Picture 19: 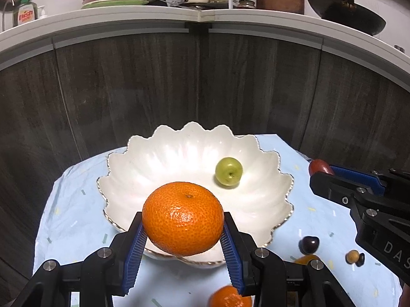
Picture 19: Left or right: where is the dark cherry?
right
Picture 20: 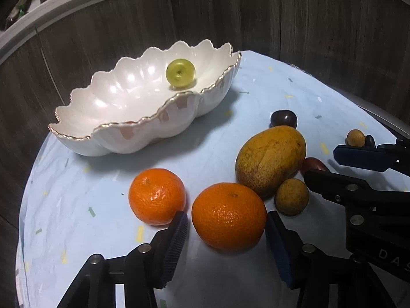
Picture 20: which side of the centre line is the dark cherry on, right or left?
right
